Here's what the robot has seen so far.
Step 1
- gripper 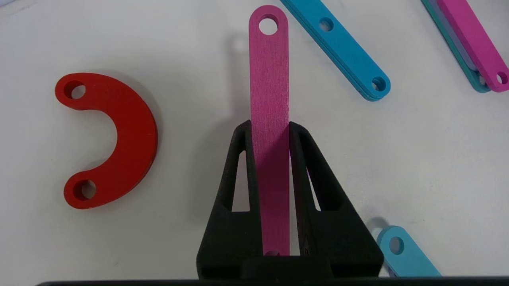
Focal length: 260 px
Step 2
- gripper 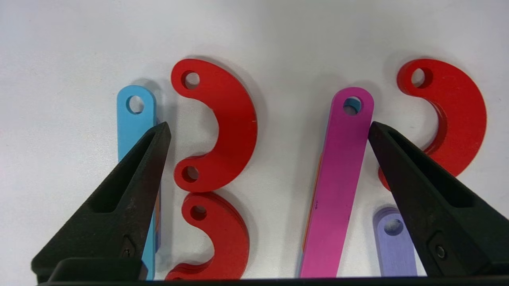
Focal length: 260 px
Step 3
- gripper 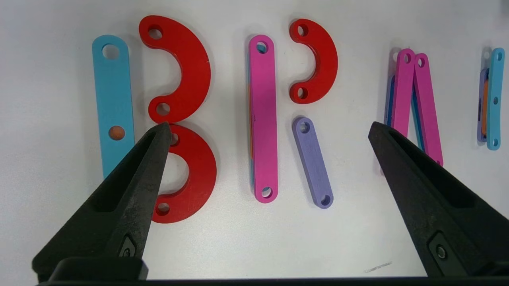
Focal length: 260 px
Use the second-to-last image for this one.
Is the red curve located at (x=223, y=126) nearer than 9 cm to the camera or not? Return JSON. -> {"answer": false}
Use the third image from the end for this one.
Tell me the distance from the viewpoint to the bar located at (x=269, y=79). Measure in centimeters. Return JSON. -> {"answer_cm": 11.3}
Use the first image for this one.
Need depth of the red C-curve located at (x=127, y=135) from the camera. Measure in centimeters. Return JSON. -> {"answer_cm": 13.3}
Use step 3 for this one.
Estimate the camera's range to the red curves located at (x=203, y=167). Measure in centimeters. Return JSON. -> {"answer_cm": 18.9}
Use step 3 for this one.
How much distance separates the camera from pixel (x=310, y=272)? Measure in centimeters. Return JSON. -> {"answer_cm": 24.4}
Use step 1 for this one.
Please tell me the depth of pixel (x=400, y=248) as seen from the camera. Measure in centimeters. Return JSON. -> {"answer_cm": 14.2}
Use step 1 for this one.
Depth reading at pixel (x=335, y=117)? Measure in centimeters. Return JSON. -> {"answer_cm": 16.1}
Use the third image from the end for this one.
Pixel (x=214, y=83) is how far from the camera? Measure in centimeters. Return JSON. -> {"answer_cm": 15.1}
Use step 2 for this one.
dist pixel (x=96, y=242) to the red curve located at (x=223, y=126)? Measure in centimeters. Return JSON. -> {"answer_cm": 8.1}
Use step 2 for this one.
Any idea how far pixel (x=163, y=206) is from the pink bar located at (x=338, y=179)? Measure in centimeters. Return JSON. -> {"answer_cm": 10.3}
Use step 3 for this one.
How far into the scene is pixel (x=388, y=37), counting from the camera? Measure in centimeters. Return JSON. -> {"answer_cm": 24.8}
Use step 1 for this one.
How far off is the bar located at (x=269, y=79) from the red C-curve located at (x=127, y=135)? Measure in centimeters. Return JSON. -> {"answer_cm": 7.9}
